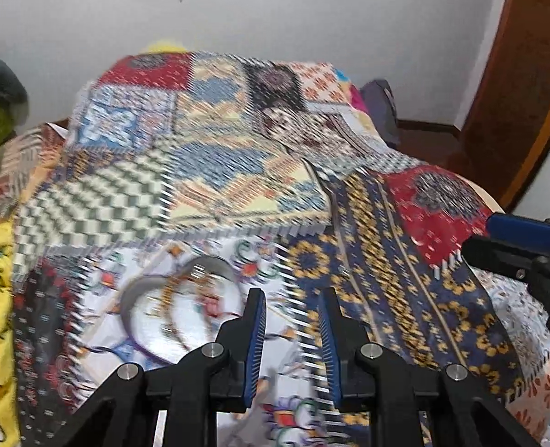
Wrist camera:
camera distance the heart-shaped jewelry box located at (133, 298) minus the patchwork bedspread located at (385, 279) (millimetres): -66
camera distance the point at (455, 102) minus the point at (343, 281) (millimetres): 1455
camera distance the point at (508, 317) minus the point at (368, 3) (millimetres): -929
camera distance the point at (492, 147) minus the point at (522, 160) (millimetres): 271
